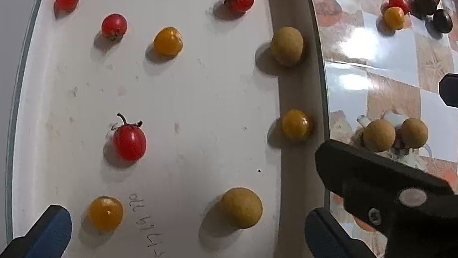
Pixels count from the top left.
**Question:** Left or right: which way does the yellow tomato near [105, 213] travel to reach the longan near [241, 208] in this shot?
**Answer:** right

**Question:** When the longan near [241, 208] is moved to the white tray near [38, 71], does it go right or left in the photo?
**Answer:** left

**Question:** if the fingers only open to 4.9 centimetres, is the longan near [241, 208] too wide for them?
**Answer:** no

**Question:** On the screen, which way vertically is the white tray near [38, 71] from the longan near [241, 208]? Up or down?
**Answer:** up

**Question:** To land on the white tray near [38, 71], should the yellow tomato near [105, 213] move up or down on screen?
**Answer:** up

